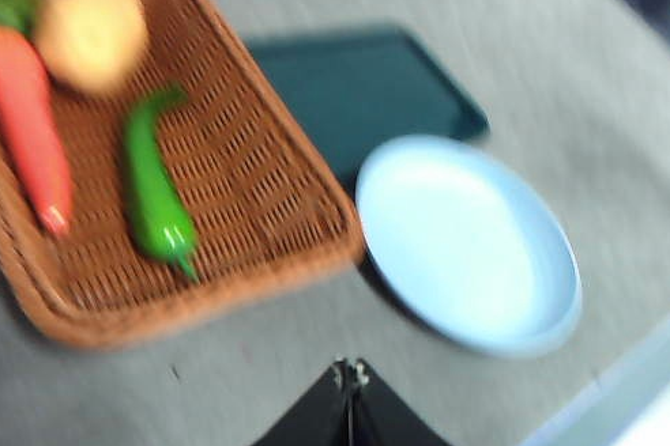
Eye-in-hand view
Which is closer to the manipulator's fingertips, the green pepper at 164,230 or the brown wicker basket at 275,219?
closer: the green pepper
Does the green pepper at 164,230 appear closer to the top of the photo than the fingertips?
yes
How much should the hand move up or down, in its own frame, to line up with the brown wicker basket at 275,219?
down by 50 mm
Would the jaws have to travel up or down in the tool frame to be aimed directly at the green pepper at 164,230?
down
